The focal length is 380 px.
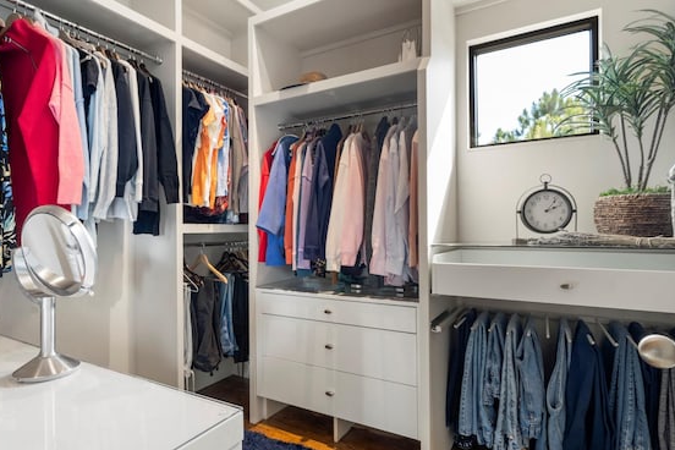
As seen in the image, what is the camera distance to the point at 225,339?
2.30 meters

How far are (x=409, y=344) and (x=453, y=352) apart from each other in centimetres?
41

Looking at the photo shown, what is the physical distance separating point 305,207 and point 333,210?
166 mm

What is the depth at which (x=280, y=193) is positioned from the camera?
213 cm

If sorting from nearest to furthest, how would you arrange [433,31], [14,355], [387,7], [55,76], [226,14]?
1. [14,355]
2. [55,76]
3. [433,31]
4. [387,7]
5. [226,14]

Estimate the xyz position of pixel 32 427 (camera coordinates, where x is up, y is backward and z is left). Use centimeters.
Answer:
(-37, -68, 55)

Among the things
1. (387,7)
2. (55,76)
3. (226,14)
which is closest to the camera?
(55,76)

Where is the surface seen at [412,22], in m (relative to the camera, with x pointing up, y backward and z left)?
(1.19, -2.25, -0.44)

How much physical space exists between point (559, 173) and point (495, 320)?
0.86 m

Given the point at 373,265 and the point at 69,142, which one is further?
the point at 373,265

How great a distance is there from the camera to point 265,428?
2.08 metres

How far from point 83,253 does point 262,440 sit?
1.47 m

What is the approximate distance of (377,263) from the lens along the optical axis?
184 cm

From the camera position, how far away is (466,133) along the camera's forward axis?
7.51 feet

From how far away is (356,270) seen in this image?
6.82ft

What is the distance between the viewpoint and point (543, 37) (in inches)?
85.2

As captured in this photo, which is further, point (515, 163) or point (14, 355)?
point (515, 163)

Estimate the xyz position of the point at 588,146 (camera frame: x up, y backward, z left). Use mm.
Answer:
(402, -1987, -1275)

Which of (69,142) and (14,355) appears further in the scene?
(69,142)

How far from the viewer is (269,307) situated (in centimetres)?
209

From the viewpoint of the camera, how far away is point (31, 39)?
1434mm

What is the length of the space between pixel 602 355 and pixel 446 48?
1.65 m

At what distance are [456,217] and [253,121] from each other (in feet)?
4.29
